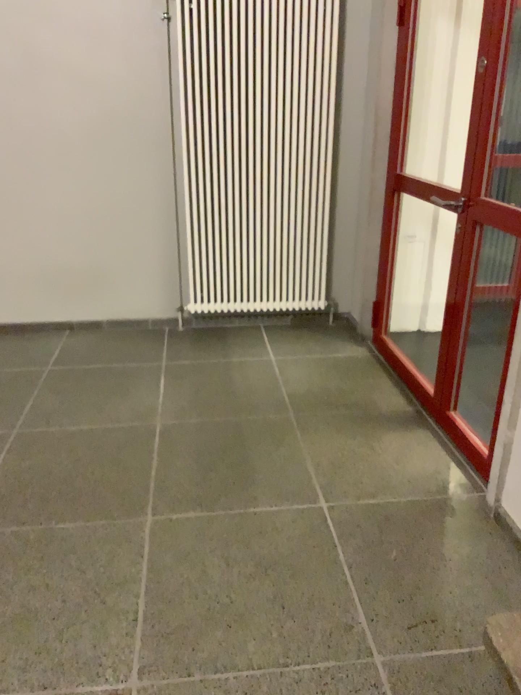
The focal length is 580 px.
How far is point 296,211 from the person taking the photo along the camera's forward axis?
12.6ft

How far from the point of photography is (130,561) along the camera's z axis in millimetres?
1989

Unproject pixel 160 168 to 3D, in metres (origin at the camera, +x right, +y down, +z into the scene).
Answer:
(-0.64, -1.11, 3.76)

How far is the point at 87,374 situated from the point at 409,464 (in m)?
1.89

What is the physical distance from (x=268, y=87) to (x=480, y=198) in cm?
169

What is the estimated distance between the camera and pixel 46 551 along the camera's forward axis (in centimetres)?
203

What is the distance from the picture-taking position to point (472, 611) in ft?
5.90

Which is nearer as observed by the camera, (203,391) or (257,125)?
(203,391)

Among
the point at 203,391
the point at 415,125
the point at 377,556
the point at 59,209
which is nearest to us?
the point at 377,556

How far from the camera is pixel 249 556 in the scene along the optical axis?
2.02m

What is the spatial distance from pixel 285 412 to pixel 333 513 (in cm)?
81

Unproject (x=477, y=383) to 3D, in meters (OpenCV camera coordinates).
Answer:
(1.25, 0.25, 3.33)

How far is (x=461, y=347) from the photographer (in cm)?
274

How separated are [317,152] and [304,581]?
2.71m

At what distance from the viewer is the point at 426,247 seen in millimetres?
3793

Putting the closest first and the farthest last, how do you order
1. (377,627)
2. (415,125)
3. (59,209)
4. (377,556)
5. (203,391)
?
1. (377,627)
2. (377,556)
3. (203,391)
4. (415,125)
5. (59,209)

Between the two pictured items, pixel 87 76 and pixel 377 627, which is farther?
pixel 87 76

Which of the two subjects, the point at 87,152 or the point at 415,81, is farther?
the point at 87,152

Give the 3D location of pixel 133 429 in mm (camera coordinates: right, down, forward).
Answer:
(-612, 431, 2809)

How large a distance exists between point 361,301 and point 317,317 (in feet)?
1.08

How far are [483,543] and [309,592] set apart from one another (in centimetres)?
68

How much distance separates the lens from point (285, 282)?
4.02 metres

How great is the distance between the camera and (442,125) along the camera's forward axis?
353 cm
